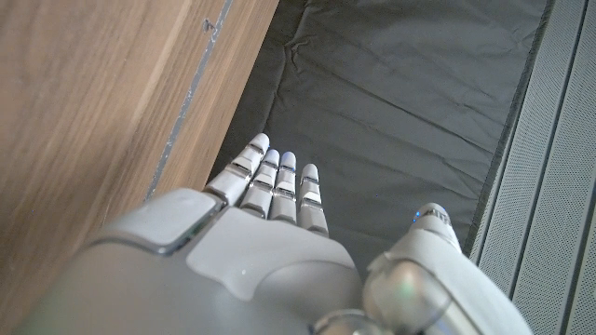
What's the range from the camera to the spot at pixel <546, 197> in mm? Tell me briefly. Estimated at 1078 mm.
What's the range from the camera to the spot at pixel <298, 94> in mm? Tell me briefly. Estimated at 571 mm.
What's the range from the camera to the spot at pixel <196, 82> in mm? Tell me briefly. Estimated at 275 mm.
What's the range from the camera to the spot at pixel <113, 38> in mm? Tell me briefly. Estimated at 139 mm.
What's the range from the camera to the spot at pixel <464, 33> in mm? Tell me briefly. Estimated at 663 mm.
